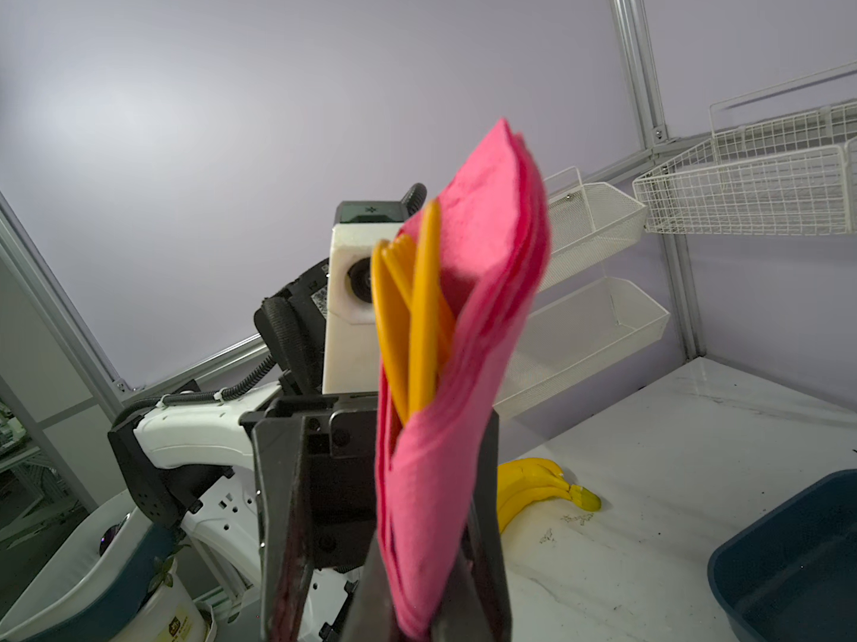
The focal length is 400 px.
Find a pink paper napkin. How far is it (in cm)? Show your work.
Pixel: (495, 206)
Edge pixels: (386, 568), (520, 137)
Apparent size = √((520 - 386)² + (568 - 137)²) = 451 px
True size ≈ 7.2 cm
Distance from the camera = focal length · true size / apparent size = 400 · 7.2 / 451 = 6.4 cm
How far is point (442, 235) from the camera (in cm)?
7.4
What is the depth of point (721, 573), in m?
0.417
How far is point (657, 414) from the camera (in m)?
0.722
